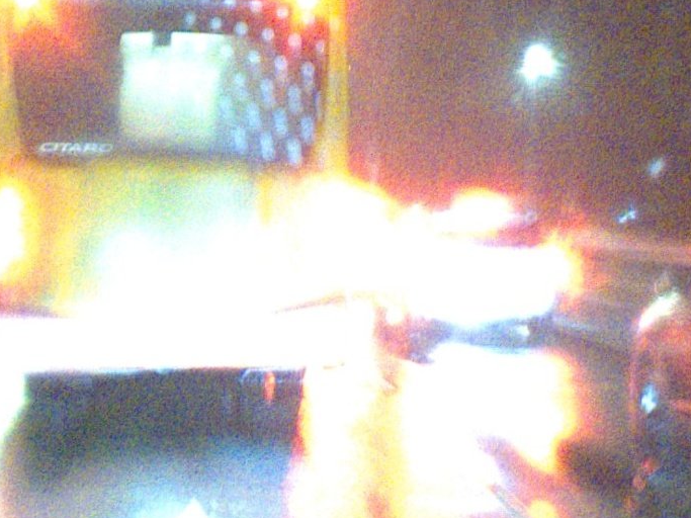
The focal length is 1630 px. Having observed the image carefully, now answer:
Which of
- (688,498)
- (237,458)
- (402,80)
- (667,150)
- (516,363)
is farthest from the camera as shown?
(667,150)

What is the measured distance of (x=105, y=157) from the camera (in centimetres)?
1063

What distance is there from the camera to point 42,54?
34.5ft

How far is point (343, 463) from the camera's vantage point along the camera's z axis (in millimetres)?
9969

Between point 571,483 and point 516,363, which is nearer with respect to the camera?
point 571,483

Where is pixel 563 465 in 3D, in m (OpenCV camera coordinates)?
(1.27, 1.15, 9.68)

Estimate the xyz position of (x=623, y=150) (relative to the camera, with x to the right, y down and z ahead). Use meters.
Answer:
(10.64, -3.99, 63.22)

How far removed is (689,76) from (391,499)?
43082mm

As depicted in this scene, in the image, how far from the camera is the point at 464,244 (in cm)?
1816

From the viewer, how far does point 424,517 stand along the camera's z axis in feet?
26.5

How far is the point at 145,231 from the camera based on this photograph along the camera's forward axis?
1065 centimetres

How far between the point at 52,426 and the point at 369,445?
219 cm

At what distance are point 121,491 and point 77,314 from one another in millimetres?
1144

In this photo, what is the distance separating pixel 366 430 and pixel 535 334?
7.19 meters

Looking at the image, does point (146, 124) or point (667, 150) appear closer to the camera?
point (146, 124)

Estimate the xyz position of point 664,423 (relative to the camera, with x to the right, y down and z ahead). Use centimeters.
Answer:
(174, 86, 910)

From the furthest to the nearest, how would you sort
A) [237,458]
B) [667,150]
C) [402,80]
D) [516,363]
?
[667,150]
[402,80]
[516,363]
[237,458]

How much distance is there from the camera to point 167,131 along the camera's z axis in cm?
1067

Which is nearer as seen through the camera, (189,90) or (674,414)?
(674,414)

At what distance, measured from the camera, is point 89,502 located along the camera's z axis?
34.8 feet

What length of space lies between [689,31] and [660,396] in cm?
4137

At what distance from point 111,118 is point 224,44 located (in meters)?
0.88

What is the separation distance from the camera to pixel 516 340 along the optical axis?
18114 millimetres
